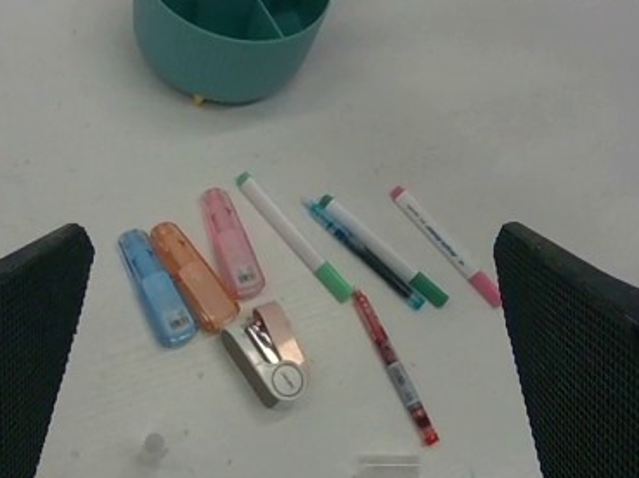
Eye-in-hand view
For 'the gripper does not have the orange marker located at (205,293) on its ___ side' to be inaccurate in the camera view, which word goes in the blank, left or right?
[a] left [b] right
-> [a]
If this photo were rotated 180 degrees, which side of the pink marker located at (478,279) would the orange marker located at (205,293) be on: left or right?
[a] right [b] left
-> [a]
